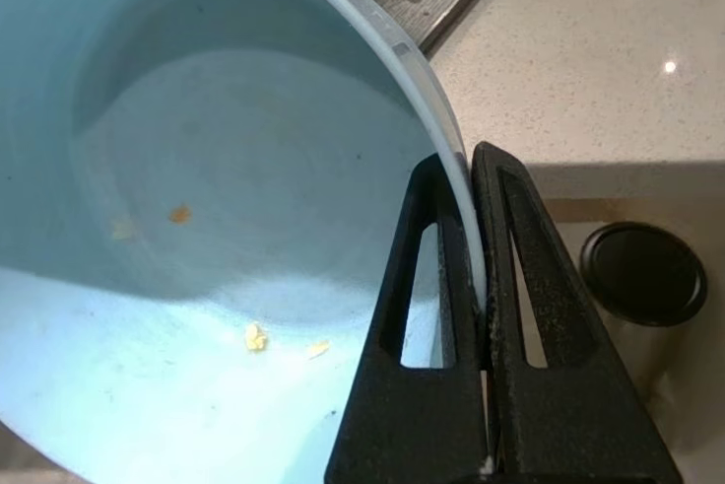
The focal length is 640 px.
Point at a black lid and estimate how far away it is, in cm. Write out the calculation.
Pixel: (643, 272)
Edges: (581, 254), (706, 295)
Size in the image = √((706 - 581)² + (295 - 254)²) = 132 px
Real size ≈ 20.0 cm
Depth = focal length × real size / size in the image = 640 × 20.0 / 132 = 97.0 cm
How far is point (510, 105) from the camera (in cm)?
47.4
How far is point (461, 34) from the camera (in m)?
0.53
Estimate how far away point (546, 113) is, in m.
0.47
